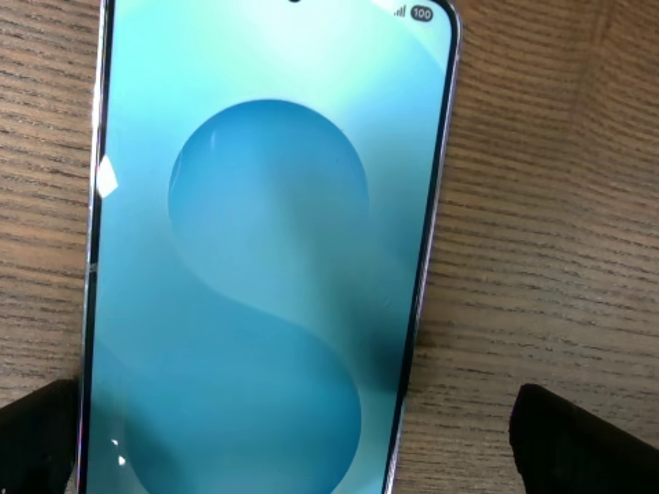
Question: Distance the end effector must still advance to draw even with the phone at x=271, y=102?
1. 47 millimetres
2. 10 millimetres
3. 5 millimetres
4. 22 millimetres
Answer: 4.

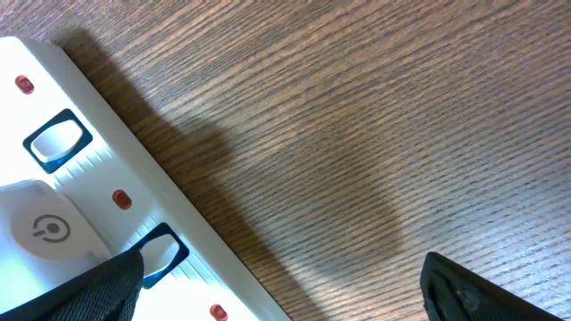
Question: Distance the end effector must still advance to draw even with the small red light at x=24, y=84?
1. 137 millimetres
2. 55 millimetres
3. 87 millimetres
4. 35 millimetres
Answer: 4.

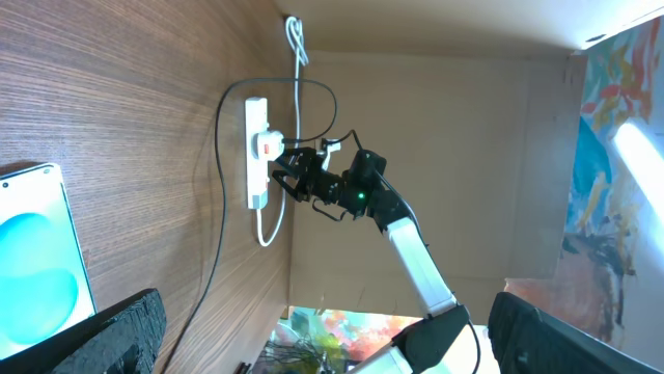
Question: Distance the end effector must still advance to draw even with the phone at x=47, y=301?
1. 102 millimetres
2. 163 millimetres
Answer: 1.

